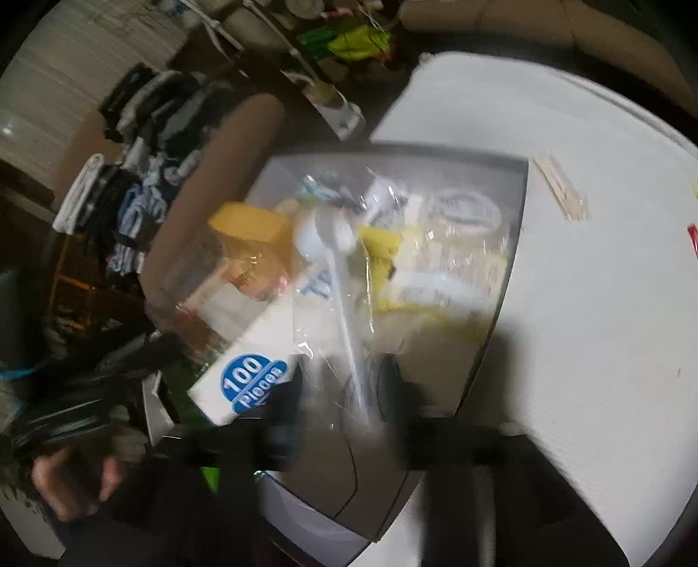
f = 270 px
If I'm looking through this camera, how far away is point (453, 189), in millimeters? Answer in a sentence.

From the lens, point (453, 189) is about 194 millimeters away.

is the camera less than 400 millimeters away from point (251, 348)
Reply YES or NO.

YES

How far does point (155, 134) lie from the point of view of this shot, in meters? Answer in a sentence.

Along the camera's viewing axis, point (155, 134) is 0.601 meters out.

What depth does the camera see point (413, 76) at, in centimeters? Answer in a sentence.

The z-distance from the camera to point (413, 76) is 37.8 centimeters.

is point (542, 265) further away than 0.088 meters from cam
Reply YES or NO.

YES

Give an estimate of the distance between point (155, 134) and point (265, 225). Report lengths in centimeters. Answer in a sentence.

Point (265, 225) lies at a distance from point (155, 134) of about 80.8 centimeters.

